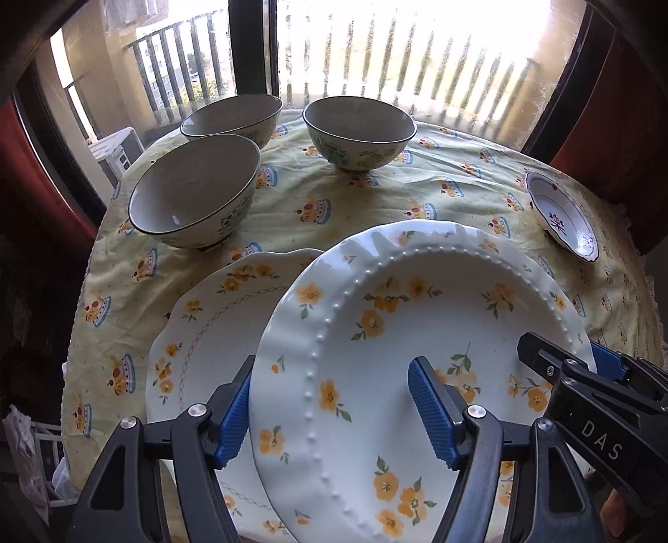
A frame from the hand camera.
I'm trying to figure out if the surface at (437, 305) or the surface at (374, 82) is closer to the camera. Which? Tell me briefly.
I'd say the surface at (437, 305).
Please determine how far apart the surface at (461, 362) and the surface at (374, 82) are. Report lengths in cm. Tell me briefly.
About 207.8 cm.
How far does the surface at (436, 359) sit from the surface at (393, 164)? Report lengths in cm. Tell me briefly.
Roughly 26.3 cm.
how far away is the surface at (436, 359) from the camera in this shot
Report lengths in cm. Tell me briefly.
Roughly 13.4 cm from the viewpoint.
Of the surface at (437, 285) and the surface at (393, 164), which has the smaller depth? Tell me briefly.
The surface at (437, 285) is the nearer one.
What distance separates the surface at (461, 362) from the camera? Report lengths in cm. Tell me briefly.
It's 13.4 cm away.
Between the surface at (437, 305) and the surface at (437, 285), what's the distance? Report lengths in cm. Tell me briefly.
They're about 1.2 cm apart.
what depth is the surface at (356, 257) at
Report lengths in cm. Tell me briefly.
Looks like 12.6 cm.
